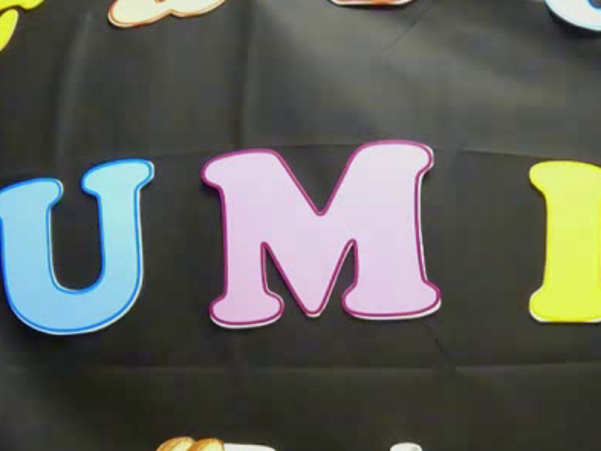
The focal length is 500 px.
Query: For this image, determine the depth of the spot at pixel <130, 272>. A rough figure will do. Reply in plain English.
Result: Roughly 79 cm from the viewpoint.
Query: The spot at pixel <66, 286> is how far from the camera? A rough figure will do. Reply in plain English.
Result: Close to 80 cm.
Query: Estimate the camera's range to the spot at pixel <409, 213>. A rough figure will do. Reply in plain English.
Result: Its depth is about 78 cm.
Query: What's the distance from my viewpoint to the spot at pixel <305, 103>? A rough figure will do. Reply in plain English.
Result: It's roughly 83 cm from the lens.
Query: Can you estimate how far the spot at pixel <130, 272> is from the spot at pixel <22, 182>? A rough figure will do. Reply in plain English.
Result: Estimated: 32 cm.
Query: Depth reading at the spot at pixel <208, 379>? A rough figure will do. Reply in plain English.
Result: It's about 75 cm away.
